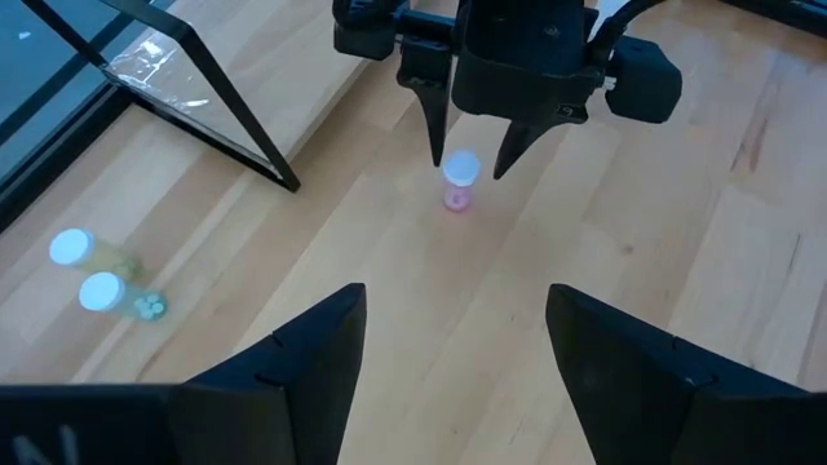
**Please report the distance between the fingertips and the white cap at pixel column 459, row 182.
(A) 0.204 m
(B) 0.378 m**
(A)

